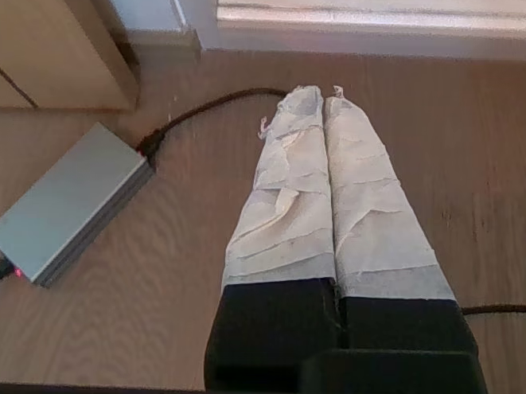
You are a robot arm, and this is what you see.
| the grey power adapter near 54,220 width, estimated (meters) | 0.110 |
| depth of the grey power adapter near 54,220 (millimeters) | 691 |
